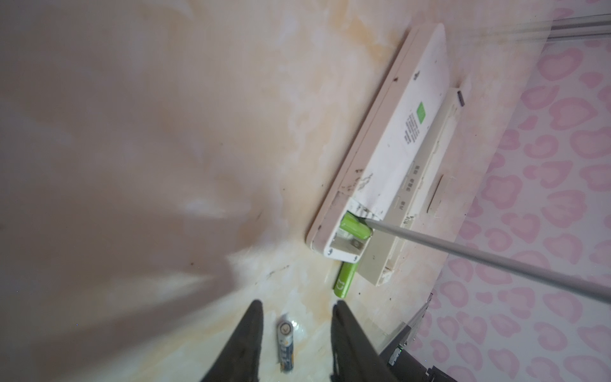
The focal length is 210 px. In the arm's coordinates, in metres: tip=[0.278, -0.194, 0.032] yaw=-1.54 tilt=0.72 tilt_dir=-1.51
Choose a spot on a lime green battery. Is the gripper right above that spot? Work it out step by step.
Lime green battery: pixel (347, 277)
Spot straight below the gripper: (263, 279)
Offset right in the image: about 0.066 m
Offset up in the image: about -0.038 m
Image right, in the arm's axes = (cos(yaw), sin(yaw)) = (cos(-1.54), sin(-1.54)) = (0.031, -1.000)
Image up, in the arm's axes = (-sin(yaw), cos(yaw)) = (1.000, 0.031)
Move = offset right * image right + offset up * image up = 0.066 * (0.031, -1.000) + (-0.038) * (1.000, 0.031) = (-0.036, -0.067) m
Goal = tip + move = (0.278, -0.194) + (-0.036, -0.067) = (0.242, -0.261) m
Distance to move = sqrt((-0.036)^2 + (-0.067)^2) = 0.076 m
Lined up (within 0.02 m)? 0.076 >= 0.02, so no
